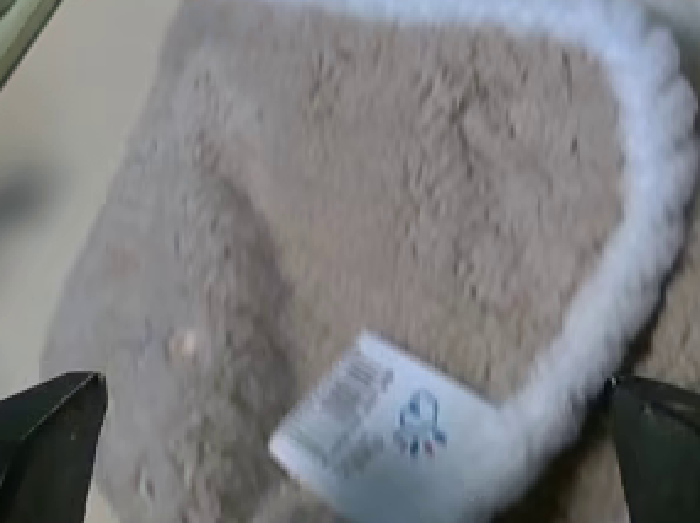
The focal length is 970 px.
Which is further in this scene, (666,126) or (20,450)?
(666,126)

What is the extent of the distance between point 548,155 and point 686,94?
0.020 metres

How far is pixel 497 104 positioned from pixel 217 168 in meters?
0.062

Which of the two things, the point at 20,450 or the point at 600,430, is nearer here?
the point at 20,450

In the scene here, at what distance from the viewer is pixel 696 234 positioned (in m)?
0.131

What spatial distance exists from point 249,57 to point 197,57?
0.018 meters

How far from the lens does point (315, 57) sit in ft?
0.591

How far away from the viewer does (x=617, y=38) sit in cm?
14.1

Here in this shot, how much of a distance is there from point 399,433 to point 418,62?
2.46 inches

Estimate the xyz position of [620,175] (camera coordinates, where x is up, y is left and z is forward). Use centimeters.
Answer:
(1.1, -3.6, 13.5)

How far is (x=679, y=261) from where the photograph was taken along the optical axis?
0.132 m

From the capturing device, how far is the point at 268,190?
17.7 cm

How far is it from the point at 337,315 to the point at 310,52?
0.179 feet

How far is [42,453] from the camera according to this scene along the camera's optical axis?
0.319 ft

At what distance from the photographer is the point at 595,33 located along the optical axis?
0.471 feet

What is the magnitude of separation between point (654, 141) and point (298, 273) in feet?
0.200

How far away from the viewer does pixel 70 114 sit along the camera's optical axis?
15.18 inches

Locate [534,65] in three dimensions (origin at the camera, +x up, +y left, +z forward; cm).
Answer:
(2.9, -2.7, 14.9)

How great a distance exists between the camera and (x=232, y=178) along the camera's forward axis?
0.185 m

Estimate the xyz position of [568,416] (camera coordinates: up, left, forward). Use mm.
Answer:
(-20, -28, 127)
